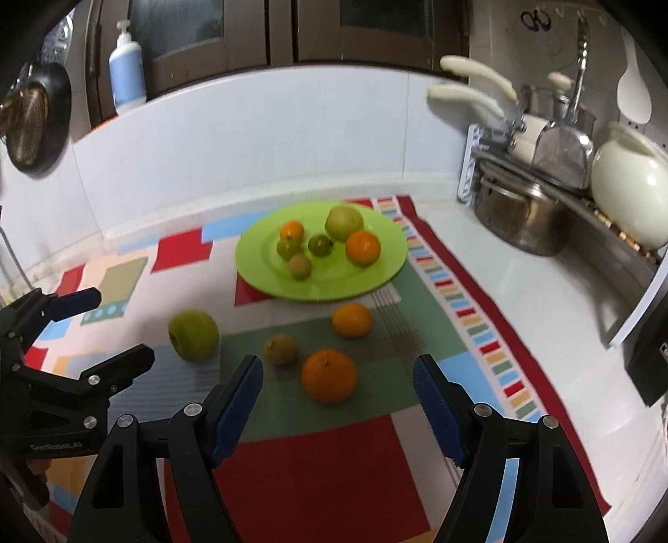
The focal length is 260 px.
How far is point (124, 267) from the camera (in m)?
0.325
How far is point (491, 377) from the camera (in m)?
0.193
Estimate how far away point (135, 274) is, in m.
0.314
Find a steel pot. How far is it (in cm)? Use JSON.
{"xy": [513, 208], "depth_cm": 31.5}
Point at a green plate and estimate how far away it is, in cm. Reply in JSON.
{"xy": [335, 277], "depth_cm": 28.8}
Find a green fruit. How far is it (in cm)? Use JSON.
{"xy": [193, 331], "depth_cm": 19.0}
